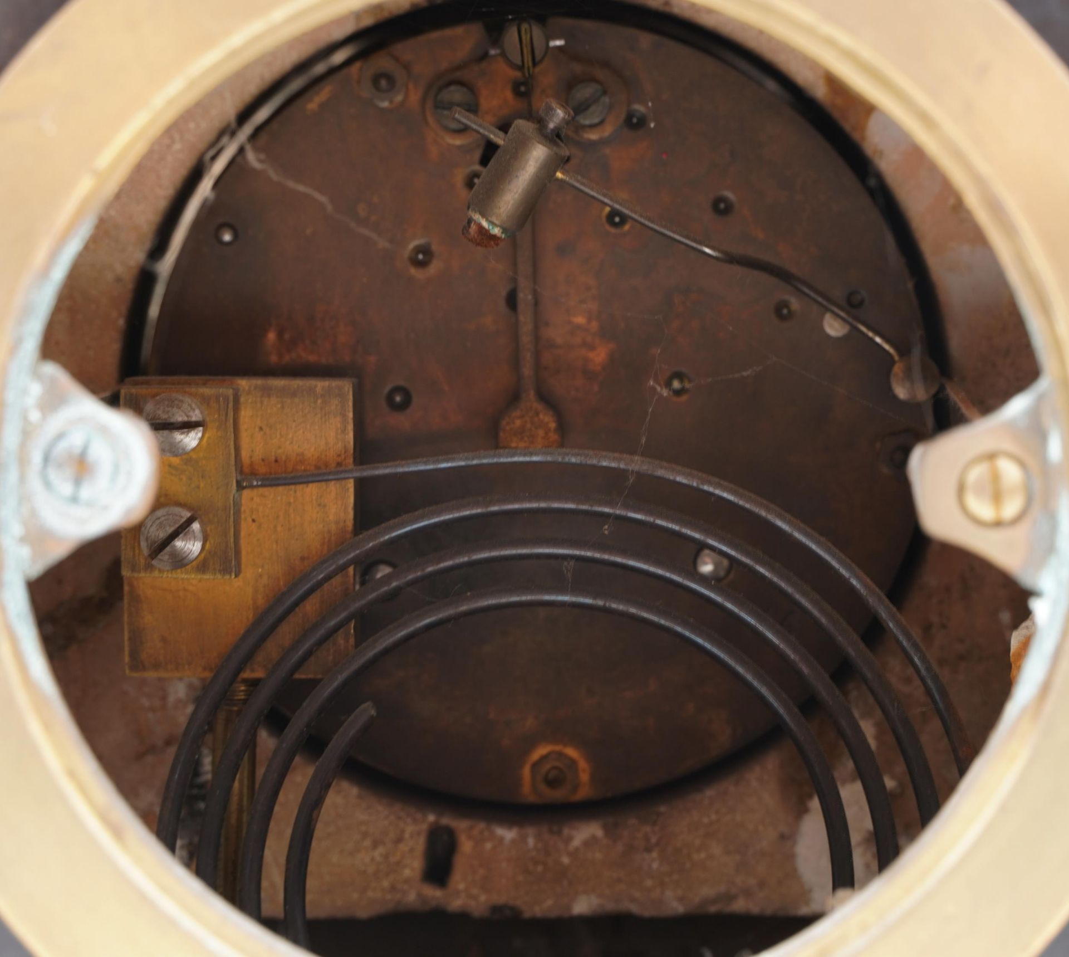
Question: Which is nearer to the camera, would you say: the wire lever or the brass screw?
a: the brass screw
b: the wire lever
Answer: a

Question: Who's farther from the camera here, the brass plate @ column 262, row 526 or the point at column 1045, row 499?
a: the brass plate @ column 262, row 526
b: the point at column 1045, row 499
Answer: a

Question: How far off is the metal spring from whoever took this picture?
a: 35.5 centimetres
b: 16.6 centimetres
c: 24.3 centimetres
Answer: b

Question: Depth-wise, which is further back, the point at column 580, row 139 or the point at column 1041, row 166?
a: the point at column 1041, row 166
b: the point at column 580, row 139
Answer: b

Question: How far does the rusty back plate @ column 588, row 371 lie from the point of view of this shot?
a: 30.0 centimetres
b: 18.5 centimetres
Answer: b

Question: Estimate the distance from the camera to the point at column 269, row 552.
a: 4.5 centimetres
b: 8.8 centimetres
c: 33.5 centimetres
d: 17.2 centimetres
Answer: d

